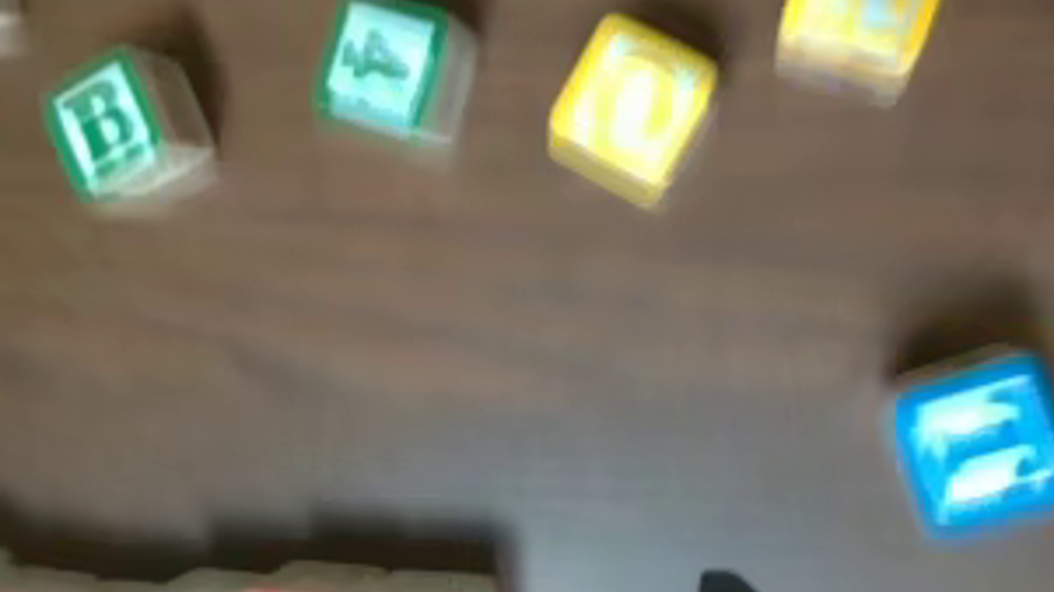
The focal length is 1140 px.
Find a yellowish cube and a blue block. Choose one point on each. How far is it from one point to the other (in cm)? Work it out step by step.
Yellowish cube: at (632, 110), depth ≈ 26.0 cm
Blue block: at (982, 436), depth ≈ 23.8 cm
Gap across the image ≈ 10.0 cm
Depth gap = 26.0 − 23.8 = 2.2 cm
Distance = √(gap across the image² + depth gap²) = √(10.0² + 2.2²) = 10.2 cm
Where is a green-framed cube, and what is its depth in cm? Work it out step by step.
Location: (397, 50)
Edge pixels: (380, 131), (416, 3)
Apparent span = √((416 − 380)² + (131 − 3)²) = 133 px
Actual span ≈ 3.2 cm
Depth = focal length × actual span ÷ apparent span = 1140 × 3.2 ÷ 133 = 27.4 cm
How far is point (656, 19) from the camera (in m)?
0.287
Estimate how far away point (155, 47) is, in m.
0.330
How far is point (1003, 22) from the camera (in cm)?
26.4
